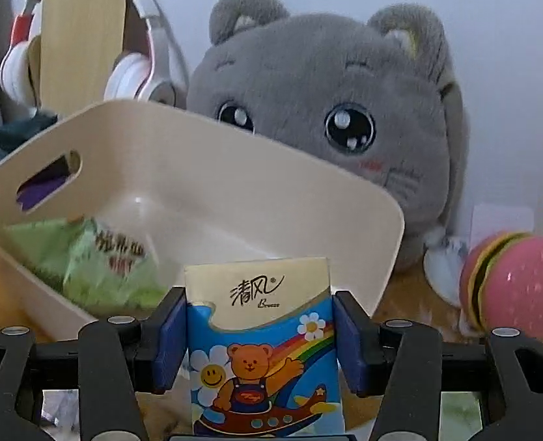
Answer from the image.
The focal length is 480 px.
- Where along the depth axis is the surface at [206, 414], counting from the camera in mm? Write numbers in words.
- One hundred sixteen millimetres
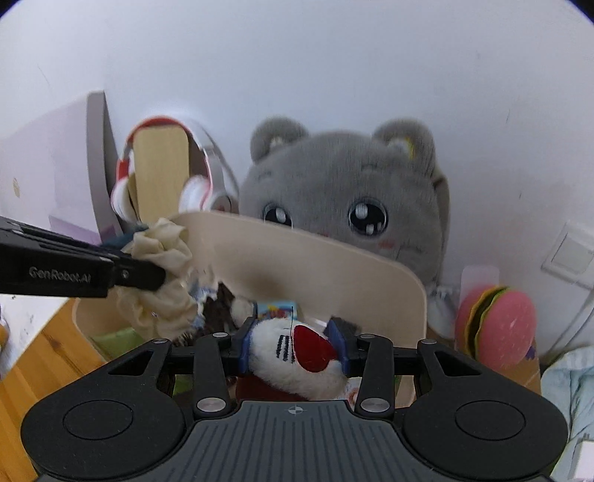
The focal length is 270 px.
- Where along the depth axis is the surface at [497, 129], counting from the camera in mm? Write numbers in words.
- Two hundred twenty-two millimetres
